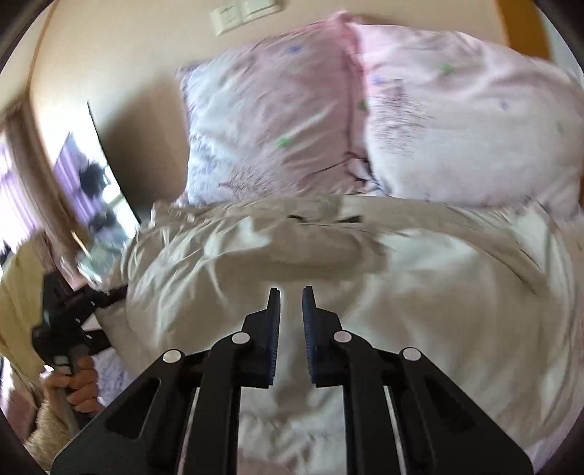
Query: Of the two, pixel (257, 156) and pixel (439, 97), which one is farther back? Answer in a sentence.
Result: Pixel (257, 156) is further.
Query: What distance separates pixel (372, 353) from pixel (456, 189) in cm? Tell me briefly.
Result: Roughly 36.3 centimetres.
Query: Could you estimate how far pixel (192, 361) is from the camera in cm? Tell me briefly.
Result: Depth: 6.7 centimetres.
